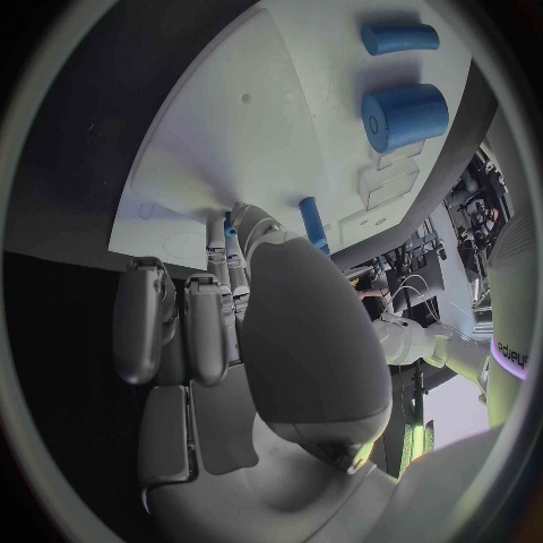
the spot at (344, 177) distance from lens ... 126 millimeters.
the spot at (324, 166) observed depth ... 107 millimeters.
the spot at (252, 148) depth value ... 84 millimeters.
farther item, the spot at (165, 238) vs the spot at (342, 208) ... The spot at (342, 208).
